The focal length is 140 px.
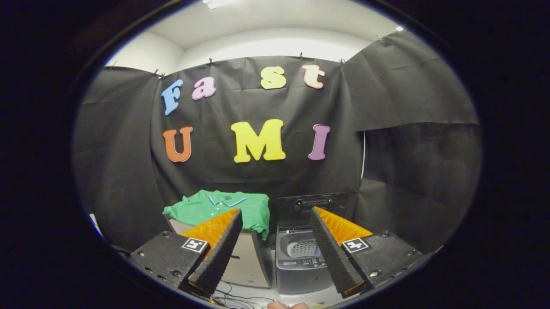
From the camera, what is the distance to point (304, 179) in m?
1.018

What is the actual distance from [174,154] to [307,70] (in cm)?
139.8

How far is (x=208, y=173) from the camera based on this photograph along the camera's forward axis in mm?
974

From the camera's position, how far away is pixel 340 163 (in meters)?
1.004

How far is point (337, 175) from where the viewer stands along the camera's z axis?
102.2 cm

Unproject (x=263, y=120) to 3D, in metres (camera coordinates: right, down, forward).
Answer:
(-0.111, -0.292, 0.937)

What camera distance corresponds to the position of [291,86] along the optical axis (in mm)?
926

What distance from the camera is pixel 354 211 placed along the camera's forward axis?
96.4 centimetres

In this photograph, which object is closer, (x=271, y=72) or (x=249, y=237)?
(x=249, y=237)

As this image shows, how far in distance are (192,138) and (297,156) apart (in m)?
0.841

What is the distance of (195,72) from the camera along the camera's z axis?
0.860 m

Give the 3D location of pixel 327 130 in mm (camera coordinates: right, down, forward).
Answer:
(363, -223, 973)

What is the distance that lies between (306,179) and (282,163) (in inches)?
9.09

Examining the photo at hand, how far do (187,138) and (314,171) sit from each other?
1058 millimetres

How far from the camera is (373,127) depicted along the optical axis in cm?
73.2

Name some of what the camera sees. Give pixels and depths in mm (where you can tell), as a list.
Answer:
- small grey washing machine (300, 264)
- grey box-like stand (245, 262)
- folded green polo shirt (219, 207): 480 mm

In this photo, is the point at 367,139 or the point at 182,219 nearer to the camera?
the point at 182,219

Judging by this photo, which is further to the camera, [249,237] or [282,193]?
[282,193]
